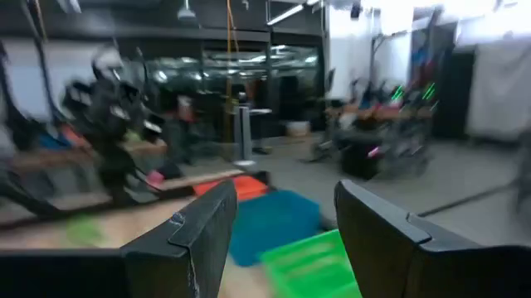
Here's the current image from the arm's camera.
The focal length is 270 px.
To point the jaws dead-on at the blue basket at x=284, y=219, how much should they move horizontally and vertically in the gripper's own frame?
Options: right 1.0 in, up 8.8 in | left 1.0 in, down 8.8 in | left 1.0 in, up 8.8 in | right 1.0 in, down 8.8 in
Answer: right 1.0 in, down 8.8 in
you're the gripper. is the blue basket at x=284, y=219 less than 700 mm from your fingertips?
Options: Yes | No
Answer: Yes
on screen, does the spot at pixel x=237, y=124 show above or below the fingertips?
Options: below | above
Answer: above
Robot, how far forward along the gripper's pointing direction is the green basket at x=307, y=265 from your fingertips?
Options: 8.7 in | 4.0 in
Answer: 8.7 in
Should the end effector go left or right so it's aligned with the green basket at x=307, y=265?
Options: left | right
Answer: right
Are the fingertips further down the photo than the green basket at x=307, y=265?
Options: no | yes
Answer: no
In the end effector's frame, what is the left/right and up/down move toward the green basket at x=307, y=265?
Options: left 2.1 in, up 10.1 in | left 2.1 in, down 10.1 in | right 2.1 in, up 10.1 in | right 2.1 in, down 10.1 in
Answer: right 2.1 in, down 10.1 in
